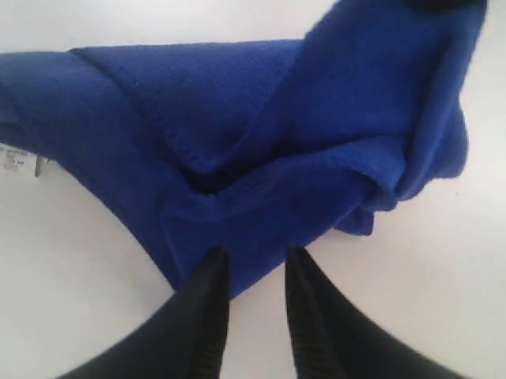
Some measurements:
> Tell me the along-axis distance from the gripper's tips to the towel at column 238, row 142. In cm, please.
About 7.4 cm.
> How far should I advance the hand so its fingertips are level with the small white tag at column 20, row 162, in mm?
About 86 mm.
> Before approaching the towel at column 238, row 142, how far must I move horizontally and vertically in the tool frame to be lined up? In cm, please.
0.8 cm to the left, then 2.1 cm up.
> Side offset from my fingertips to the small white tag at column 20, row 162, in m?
0.118 m to the left.
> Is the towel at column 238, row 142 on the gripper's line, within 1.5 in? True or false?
True.
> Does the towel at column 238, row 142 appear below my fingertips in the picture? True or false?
False.
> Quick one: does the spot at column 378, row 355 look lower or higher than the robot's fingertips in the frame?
Lower.
